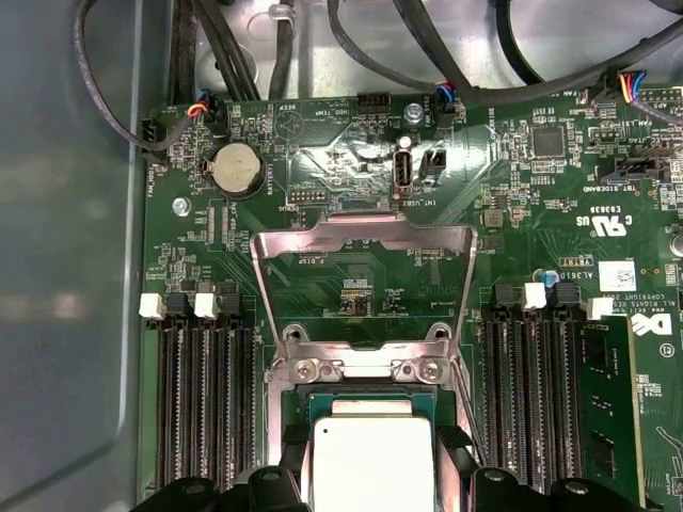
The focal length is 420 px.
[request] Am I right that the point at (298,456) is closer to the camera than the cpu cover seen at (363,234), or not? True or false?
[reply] true
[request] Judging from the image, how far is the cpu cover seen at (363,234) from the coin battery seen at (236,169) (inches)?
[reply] 2.2 in
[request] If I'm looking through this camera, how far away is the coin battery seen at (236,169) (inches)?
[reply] 6.6 in
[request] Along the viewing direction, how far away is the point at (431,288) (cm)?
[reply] 16.2 cm
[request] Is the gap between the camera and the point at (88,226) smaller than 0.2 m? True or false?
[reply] true
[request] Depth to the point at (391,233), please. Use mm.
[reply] 163 mm
